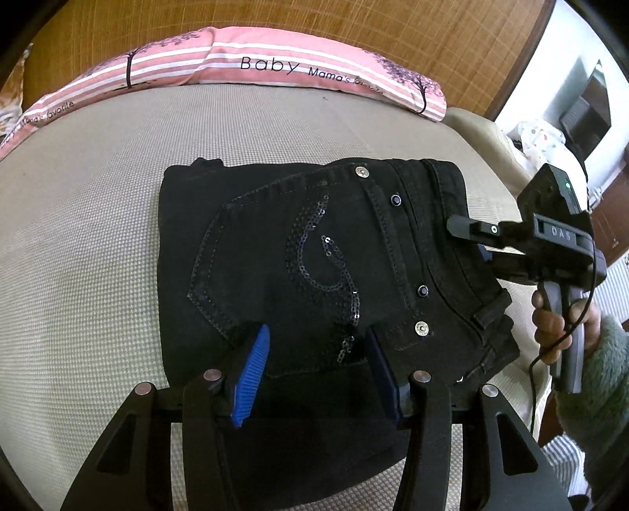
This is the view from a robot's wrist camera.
[INFO] closer to viewer the pink striped pillow near (244, 66) vs the point at (339, 462): the point at (339, 462)
[INFO] nearer to lens (the point at (469, 105) / the point at (216, 201)): the point at (216, 201)
[INFO] the sequinned back pocket near (310, 267) vs the point at (327, 61) nearer camera: the sequinned back pocket near (310, 267)
